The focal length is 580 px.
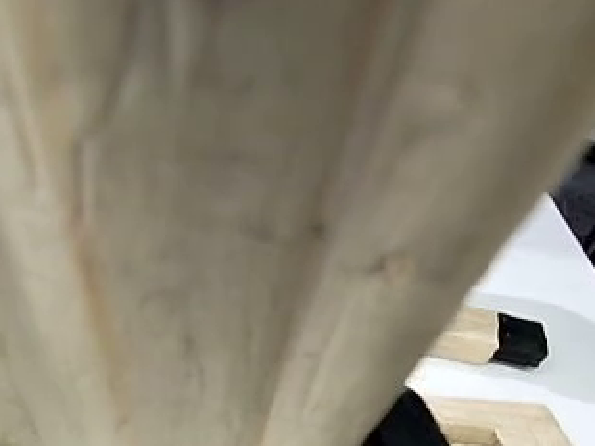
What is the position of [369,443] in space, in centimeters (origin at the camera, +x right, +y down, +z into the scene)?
(0.9, 2.6, 7.0)

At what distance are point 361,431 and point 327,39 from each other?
42 mm

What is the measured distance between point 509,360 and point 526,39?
375 mm

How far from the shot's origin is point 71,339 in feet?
0.16

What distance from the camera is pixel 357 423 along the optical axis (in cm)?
6.1

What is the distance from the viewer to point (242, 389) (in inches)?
2.11

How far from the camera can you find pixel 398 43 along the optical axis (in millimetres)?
41

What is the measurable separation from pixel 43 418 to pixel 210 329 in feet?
0.07

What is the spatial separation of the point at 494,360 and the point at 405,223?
0.37 metres

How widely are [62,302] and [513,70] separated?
0.119 feet

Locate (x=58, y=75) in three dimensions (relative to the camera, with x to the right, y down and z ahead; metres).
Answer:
(-0.015, -0.009, 0.037)

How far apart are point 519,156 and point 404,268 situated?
11mm

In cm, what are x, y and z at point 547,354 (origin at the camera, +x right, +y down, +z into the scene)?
(16.0, 8.8, 41.0)

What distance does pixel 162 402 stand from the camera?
0.172 ft

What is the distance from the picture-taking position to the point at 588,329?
44.5 centimetres

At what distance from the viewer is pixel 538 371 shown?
0.39 meters

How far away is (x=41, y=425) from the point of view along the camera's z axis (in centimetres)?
5.5

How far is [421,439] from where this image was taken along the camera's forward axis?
0.232 feet
